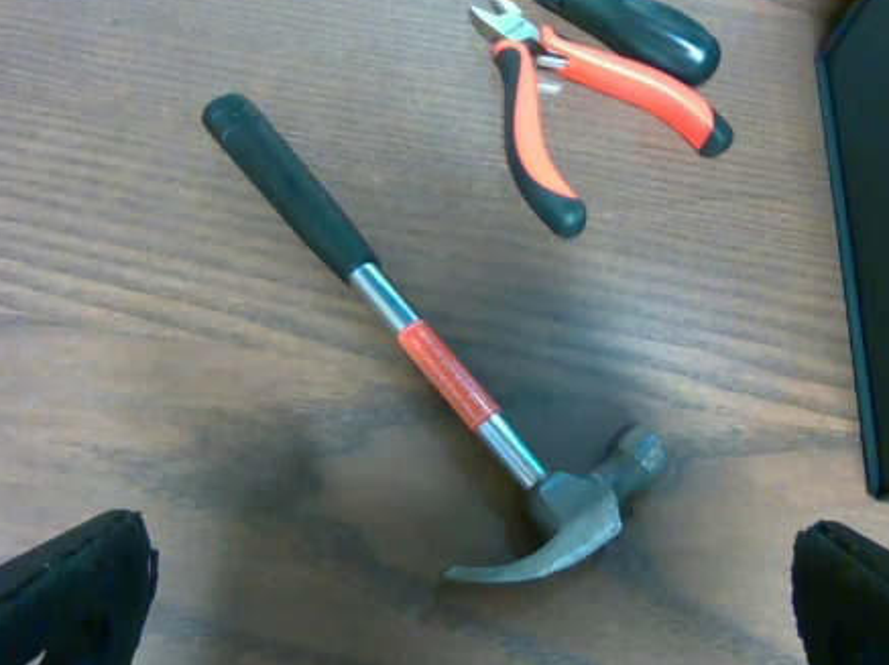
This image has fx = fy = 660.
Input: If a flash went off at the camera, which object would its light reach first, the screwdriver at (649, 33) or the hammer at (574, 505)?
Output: The hammer.
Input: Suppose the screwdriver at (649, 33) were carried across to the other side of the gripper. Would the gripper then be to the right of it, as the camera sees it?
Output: Yes.
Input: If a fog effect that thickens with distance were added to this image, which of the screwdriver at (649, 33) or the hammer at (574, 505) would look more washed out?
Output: The screwdriver.
